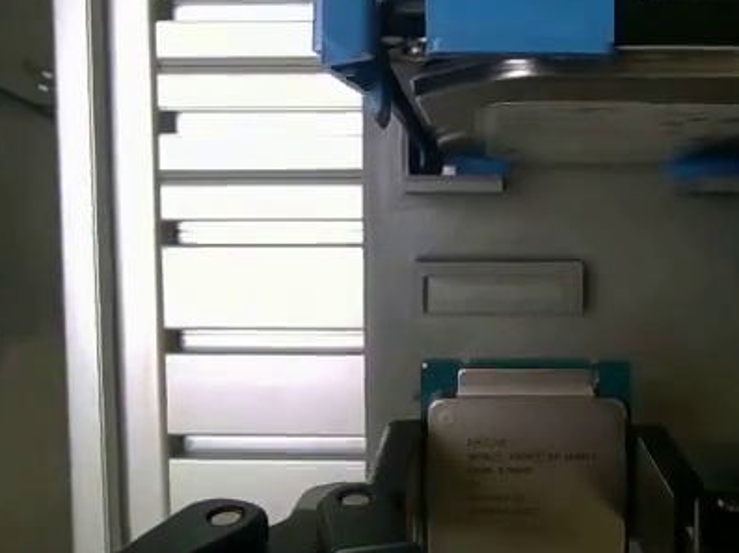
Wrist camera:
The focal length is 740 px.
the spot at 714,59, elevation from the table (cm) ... 15
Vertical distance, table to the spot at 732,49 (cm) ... 15
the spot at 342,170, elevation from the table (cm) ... 0
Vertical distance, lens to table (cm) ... 26
